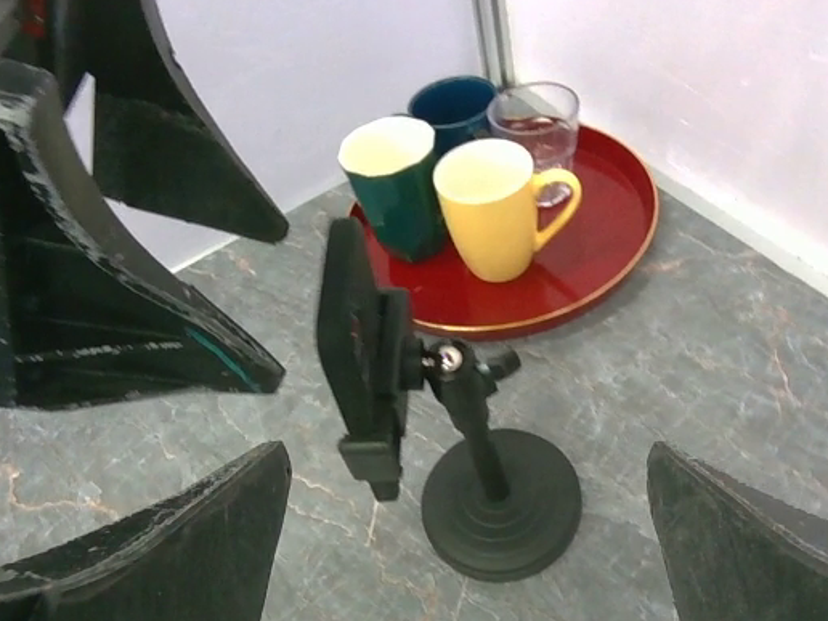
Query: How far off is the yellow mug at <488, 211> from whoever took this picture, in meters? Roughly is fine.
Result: It's roughly 0.49 m from the lens.
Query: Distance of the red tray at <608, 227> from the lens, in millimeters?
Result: 592 mm.
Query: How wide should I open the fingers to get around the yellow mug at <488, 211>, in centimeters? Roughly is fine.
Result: About 11 cm, judging by the image.
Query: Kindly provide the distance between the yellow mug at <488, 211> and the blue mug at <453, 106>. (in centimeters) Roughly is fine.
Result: Roughly 20 cm in a straight line.
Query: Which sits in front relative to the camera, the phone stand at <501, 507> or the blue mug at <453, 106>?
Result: The phone stand is closer to the camera.
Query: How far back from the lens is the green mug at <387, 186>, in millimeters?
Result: 519 mm or so.
